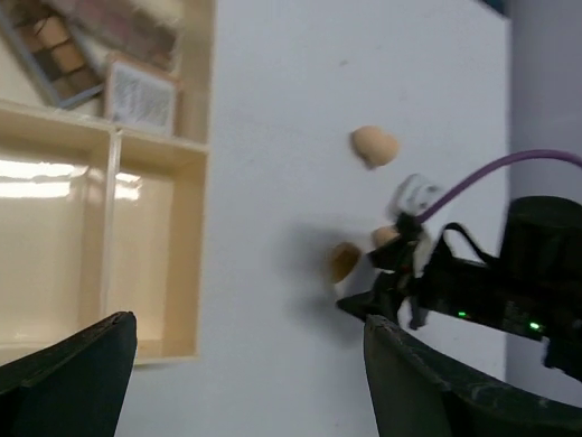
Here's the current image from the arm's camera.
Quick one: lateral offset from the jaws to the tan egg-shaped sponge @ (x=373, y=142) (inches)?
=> That's 5.2 inches right.
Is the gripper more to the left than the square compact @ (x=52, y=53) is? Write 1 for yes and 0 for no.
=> 0
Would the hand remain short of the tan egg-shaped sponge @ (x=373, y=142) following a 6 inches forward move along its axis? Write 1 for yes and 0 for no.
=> 1
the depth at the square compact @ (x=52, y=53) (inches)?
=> The depth is 13.3 inches.
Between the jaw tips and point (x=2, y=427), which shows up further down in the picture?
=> Point (x=2, y=427) is further down in the picture.
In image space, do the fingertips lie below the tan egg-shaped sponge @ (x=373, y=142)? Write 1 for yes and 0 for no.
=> 1.
